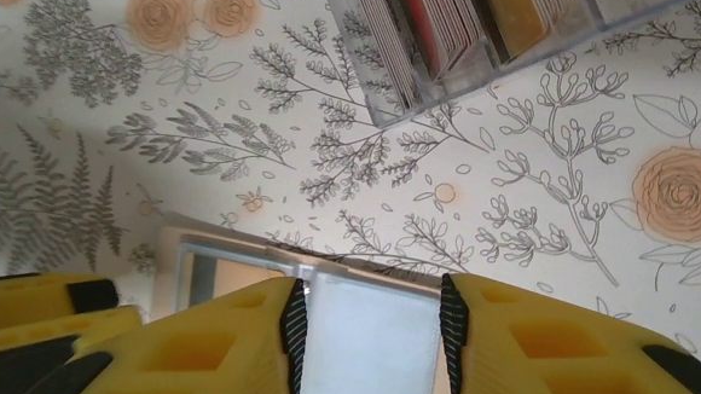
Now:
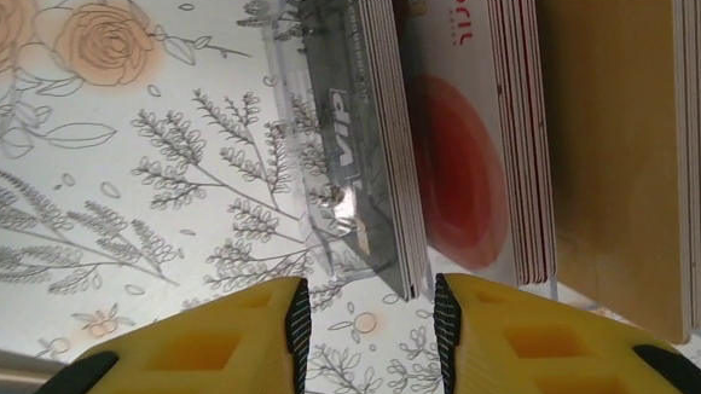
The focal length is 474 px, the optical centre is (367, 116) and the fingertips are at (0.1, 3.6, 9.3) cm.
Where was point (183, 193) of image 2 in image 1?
[287, 100]
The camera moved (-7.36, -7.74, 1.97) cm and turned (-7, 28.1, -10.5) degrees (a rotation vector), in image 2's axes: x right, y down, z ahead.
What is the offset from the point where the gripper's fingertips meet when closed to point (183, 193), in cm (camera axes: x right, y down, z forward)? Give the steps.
Same point in image 1: (287, 100)
Lens distortion: small
Without the rotation = (287, 100) rotated by (7, -28.1, 10.5) degrees = (11, -14)
Parallax in y = -14 − 193 = -207 px
Pixels from centre = -14 − 116 = -130 px
Depth = (focal length × move down − pixels from centre × move ahead) ÷ parallax = (474 × (-7.74) − (-130) × 1.97) ÷ (-207) = (-3668.76 − (-256.1)) ÷ (-207) = -3412.66 ÷ (-207) = 16.5 cm
Right of the camera = (x − centre x) × depth ÷ focal length = (183 − 367) × 16.5 ÷ 474 = -6.4 cm
Down from the camera = (y − centre y) × depth ÷ focal length = (193 − 116) × 16.5 ÷ 474 = 2.7 cm
From the fingertips = (right, down, depth) − fingertips = (-6.4, 2.7, 16.5) − (0.1, 3.6, 9.3) = (-6.5, -0.9, 7.2) cm
Would the fingertips close on that exact spot? no
